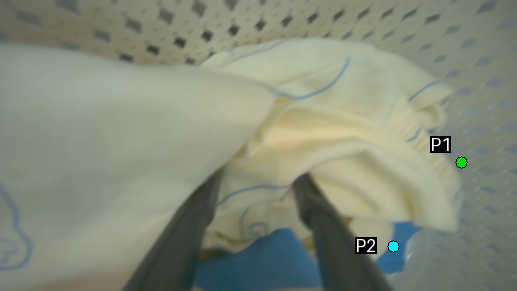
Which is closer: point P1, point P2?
Point P1
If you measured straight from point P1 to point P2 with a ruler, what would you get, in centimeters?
Roughly 7.1 cm
